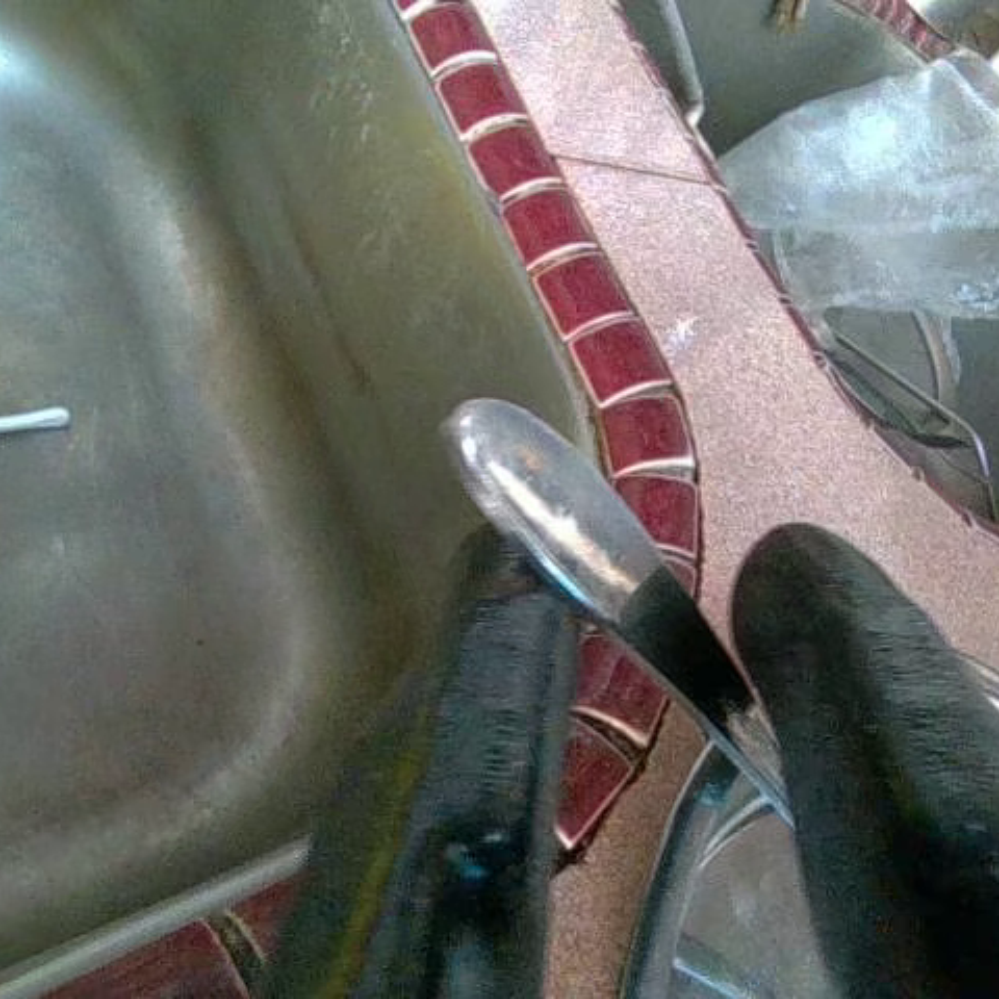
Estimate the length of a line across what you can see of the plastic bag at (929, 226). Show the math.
True size ≈ 15.9 cm
Edge pixels: (861, 88), (975, 317)
Size in pixels = √((975 - 861)² + (317 - 88)²) = 256 px
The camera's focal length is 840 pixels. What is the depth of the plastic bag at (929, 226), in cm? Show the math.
Distance from the camera = focal length · true size / size in pixels = 840 · 15.9 / 256 = 52.2 cm
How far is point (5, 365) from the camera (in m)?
0.26
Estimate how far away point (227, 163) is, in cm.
26.8
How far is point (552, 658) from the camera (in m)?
0.07
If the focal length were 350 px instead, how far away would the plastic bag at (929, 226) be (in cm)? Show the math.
Distance from the camera = focal length · true size / size in pixels = 350 · 15.9 / 256 = 21.7 cm
